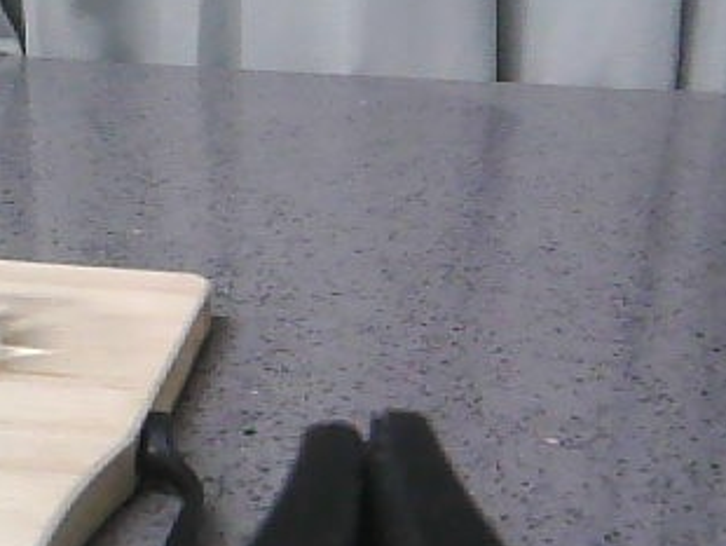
<question>So how far away from us is the spot at pixel (x=216, y=415) in this picture? Roughly is fine.</question>
<answer>330 mm.</answer>
<question>Of the spot at pixel (x=331, y=490) and the spot at pixel (x=603, y=483), which lies nearer to the camera?</question>
<answer>The spot at pixel (x=331, y=490).</answer>
<question>Need depth of the spot at pixel (x=268, y=483) from the camera. Roughly is fine.</question>
<answer>300 mm.</answer>
<question>Measure the spot at pixel (x=268, y=483) to the spot at pixel (x=338, y=376), straight line. Roughly is fine.</question>
<answer>61 mm.</answer>
<question>Work out how far the spot at pixel (x=214, y=406) is from the camera's viewpoint. Roughly is fine.</question>
<answer>334 mm.</answer>
<question>Give the depth of the spot at pixel (x=228, y=399) relative to the camera. Roughly is fine.</question>
<answer>338 mm.</answer>
<question>Give me the depth of the spot at pixel (x=338, y=376). Roughly is fine.</question>
<answer>354 mm.</answer>
